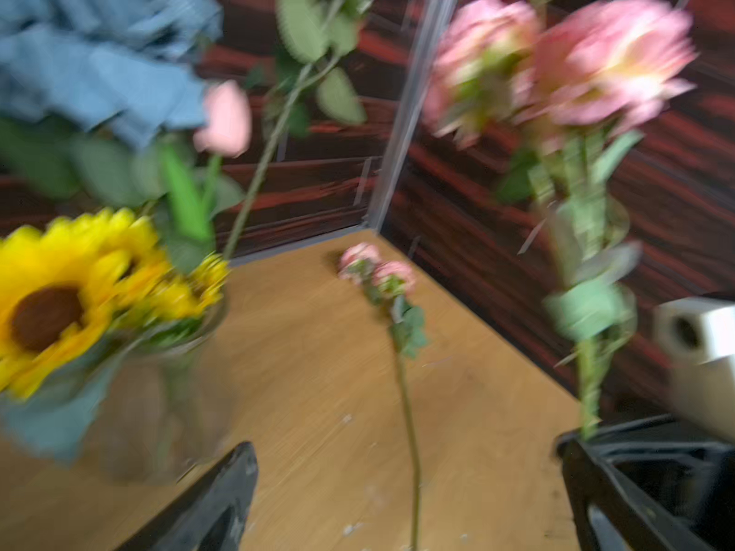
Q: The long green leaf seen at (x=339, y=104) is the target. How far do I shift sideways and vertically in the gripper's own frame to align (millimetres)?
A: To line the gripper up with the long green leaf seen at (x=339, y=104) in its own frame, it should move 54 mm to the left and 94 mm up.
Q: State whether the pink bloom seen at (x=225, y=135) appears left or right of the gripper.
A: From the hand's current position, the pink bloom seen at (x=225, y=135) is to the left.
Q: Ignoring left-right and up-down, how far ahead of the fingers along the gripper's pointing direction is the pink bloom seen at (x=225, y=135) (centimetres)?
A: The remaining forward travel before the fingers are even with the pink bloom seen at (x=225, y=135) is 17.1 cm.
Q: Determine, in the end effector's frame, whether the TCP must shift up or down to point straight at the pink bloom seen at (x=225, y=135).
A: To aim directly at the pink bloom seen at (x=225, y=135), the end effector must shift, in its own frame, up.
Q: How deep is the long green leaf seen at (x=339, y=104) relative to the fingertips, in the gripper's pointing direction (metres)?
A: Depth-wise, along the approach, the long green leaf seen at (x=339, y=104) lies in front of the fingers by 0.234 m.
